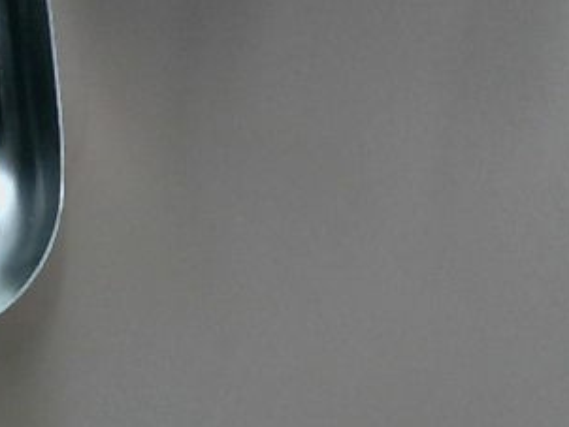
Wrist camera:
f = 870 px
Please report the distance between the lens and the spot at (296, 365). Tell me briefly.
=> Approximately 32.7 centimetres.
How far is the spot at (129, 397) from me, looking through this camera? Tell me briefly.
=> 32.1 centimetres, roughly.
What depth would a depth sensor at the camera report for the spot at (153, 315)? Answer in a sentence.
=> The spot at (153, 315) sits about 31.9 centimetres away.
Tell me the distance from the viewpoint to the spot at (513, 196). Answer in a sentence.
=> It's 32.9 centimetres away.
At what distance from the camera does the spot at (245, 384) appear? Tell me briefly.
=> 32.5 centimetres from the camera.
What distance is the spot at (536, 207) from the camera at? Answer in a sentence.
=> It's about 33.0 centimetres away.
